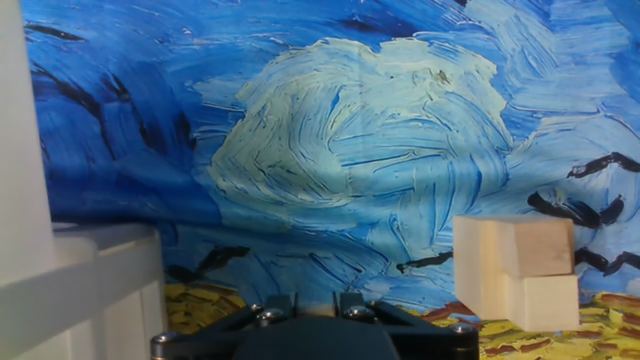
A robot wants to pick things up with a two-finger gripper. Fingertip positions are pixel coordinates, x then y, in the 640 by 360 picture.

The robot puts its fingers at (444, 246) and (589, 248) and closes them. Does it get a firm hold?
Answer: Yes

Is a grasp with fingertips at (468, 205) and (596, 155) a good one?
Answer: No

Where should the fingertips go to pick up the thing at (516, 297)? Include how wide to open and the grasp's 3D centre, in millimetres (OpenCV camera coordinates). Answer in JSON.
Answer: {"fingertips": [[447, 256], [587, 283]], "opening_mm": 87, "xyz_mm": [119, 58, 278]}

